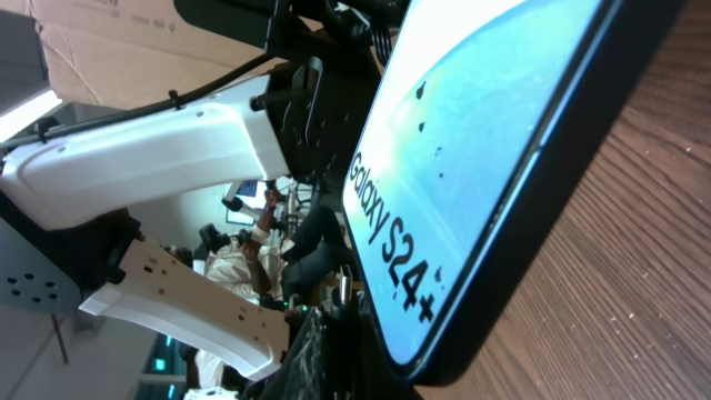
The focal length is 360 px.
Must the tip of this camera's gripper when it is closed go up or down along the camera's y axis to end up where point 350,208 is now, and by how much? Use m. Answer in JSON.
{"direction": "up", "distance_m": 0.032}

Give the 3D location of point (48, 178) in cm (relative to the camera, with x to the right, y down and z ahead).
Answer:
(-19.4, -1.3, 22.8)

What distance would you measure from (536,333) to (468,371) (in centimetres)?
9.2

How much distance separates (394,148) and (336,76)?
0.423 ft

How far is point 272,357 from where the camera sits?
38.9 centimetres

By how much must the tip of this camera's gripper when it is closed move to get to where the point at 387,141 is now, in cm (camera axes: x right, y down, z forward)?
(0.9, -4.9, -0.6)

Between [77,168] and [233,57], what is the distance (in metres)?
0.66

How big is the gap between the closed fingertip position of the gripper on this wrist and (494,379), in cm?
24.0

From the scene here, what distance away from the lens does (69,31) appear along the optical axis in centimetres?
79.6

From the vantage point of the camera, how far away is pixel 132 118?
0.772 ft

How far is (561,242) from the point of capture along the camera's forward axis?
240 millimetres

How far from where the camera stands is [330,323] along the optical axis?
0.269 ft

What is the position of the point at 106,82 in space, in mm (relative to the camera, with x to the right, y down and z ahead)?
(-589, -277, 855)

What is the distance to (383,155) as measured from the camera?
0.09 m

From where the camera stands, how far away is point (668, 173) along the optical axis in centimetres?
18.2

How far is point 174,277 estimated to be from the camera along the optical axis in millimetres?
338

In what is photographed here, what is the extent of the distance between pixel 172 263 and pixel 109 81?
73.4 cm

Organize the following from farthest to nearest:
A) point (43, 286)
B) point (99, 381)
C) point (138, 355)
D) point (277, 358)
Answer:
point (138, 355) > point (99, 381) > point (277, 358) > point (43, 286)

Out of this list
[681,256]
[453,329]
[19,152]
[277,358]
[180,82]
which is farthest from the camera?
[180,82]

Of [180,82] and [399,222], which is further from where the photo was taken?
[180,82]

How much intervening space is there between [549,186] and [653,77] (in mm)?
223

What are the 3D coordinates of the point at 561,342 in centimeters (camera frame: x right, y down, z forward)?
(13.2, 9.1, 22.6)

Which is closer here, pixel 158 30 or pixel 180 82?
pixel 158 30

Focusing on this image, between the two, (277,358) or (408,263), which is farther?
(277,358)

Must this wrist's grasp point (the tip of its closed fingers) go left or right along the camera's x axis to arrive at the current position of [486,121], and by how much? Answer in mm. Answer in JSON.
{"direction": "right", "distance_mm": 19}

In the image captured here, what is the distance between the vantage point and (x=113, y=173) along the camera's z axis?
23.1 centimetres

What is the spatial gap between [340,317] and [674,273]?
180mm
